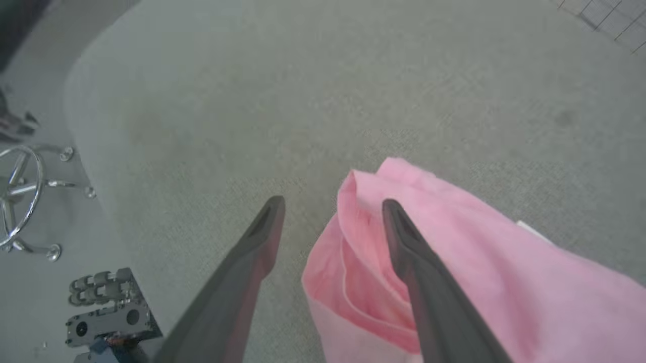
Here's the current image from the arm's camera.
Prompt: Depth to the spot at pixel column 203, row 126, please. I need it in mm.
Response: about 241 mm

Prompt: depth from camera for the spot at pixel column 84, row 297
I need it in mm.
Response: about 443 mm

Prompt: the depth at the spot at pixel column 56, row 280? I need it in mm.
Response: about 745 mm

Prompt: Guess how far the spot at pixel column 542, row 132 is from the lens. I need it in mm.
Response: about 186 mm

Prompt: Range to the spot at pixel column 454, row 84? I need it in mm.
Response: about 211 mm

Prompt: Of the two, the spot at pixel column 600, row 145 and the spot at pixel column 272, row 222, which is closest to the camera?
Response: the spot at pixel column 272, row 222

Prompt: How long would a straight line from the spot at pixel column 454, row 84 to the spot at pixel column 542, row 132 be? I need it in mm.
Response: about 75 mm

